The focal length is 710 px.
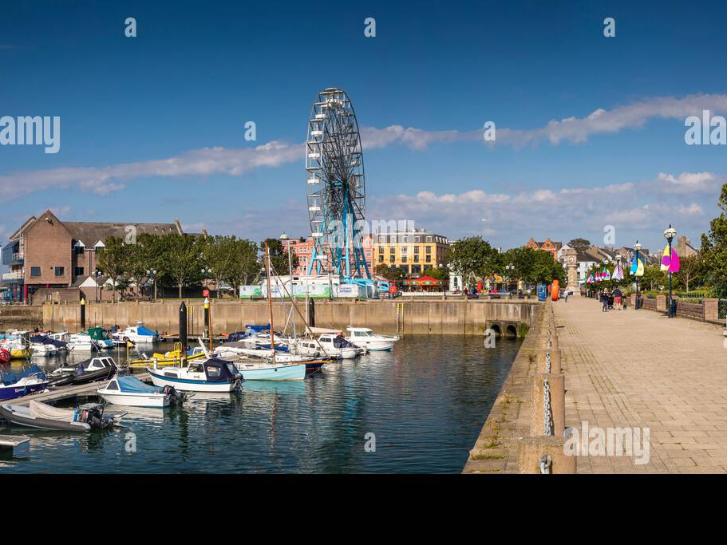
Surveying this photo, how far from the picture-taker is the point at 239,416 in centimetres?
3407

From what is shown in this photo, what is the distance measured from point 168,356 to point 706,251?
1673 inches

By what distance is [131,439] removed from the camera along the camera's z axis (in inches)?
1151

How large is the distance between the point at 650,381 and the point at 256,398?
24912 mm

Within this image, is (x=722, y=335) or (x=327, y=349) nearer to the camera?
(x=722, y=335)

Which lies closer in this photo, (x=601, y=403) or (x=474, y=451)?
(x=474, y=451)

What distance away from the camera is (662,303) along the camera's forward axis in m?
55.0

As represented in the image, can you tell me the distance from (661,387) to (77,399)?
32138mm

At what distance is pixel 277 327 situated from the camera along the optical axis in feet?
259

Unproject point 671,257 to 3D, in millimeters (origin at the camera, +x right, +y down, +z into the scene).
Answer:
(21147, -1039, 48431)

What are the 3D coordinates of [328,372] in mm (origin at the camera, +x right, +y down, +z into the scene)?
(-2457, 6994, 49717)

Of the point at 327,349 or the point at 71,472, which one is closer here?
the point at 71,472

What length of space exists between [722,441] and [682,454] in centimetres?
128

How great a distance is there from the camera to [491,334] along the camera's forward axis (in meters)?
73.7

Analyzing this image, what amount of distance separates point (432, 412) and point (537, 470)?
1050 inches

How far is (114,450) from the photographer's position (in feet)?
90.4

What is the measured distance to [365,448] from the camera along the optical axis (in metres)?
26.9

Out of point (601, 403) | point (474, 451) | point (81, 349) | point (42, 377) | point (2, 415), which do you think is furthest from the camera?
point (81, 349)

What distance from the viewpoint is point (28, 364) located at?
5827cm

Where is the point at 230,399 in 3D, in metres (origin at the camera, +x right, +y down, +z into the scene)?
(-7.29, 6.95, 38.89)

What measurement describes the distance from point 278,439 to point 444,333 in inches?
2028

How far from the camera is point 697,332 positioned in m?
34.6

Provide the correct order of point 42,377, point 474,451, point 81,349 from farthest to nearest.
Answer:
point 81,349 → point 42,377 → point 474,451
